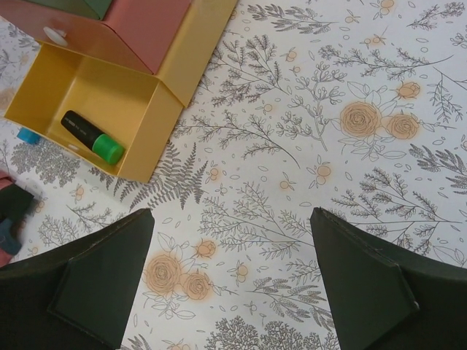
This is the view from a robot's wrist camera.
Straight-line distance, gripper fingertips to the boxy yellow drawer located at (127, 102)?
Around 11.1 inches.

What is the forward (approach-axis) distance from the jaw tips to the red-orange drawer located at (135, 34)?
Around 6.1 inches.

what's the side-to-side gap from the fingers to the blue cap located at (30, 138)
Left 10.8 inches.

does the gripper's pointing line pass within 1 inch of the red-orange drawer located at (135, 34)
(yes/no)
No.

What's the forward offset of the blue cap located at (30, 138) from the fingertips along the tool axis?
Around 8.0 inches.

